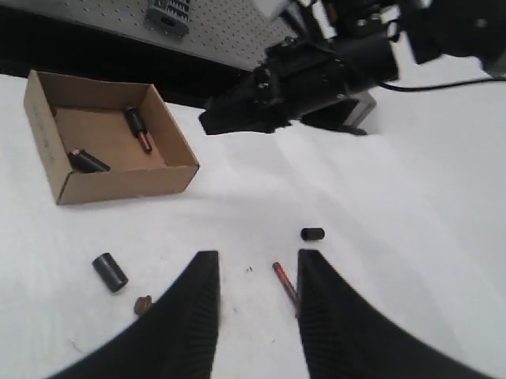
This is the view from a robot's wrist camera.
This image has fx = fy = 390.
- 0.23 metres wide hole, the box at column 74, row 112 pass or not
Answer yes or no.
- Yes.
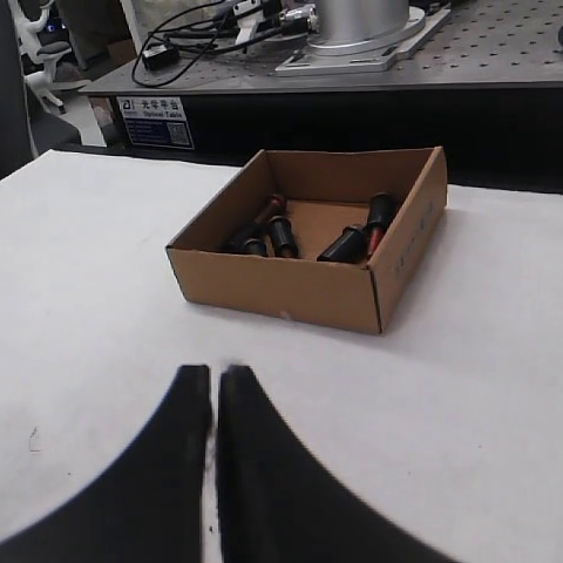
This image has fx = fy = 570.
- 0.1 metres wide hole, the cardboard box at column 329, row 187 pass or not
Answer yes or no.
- No.
